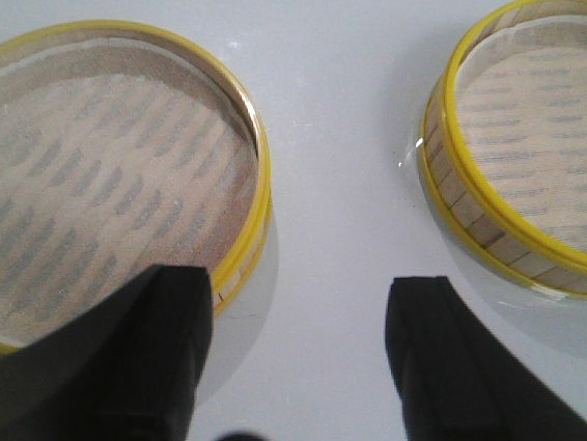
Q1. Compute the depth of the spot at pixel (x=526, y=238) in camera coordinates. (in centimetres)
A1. 30.6 centimetres.

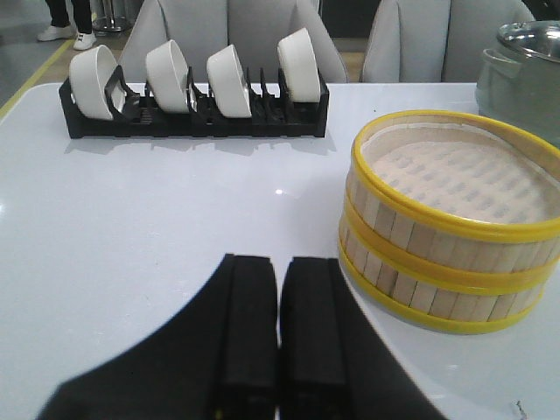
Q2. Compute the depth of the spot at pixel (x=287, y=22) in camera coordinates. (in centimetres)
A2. 94.3 centimetres.

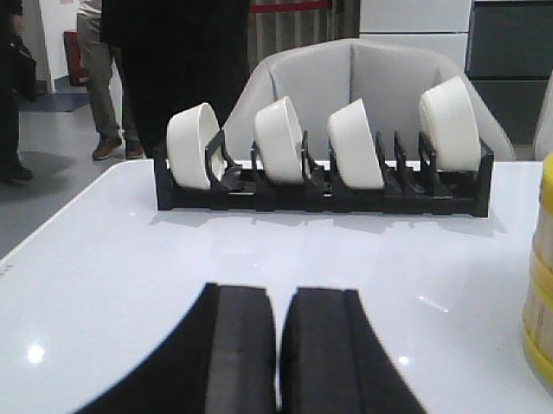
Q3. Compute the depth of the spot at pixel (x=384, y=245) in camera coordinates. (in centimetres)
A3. 62.5 centimetres.

